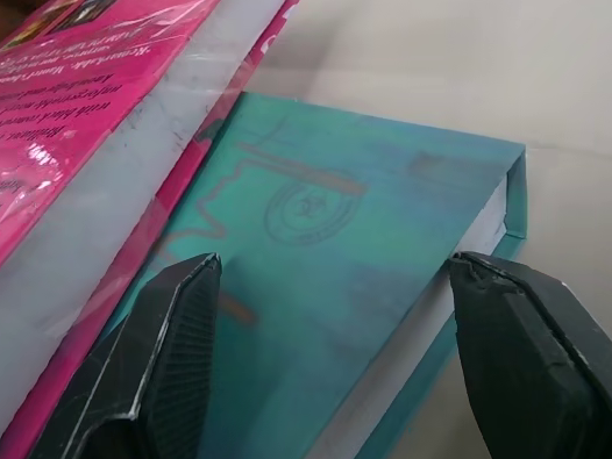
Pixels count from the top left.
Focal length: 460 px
Measured from the camera, the teal book at pixel (355, 245) is 100 mm away.
Between pixel (147, 93) and pixel (400, 280), the object deeper in the scene is pixel (147, 93).
In camera coordinates, pixel (6, 63) has a depth of 200 mm.
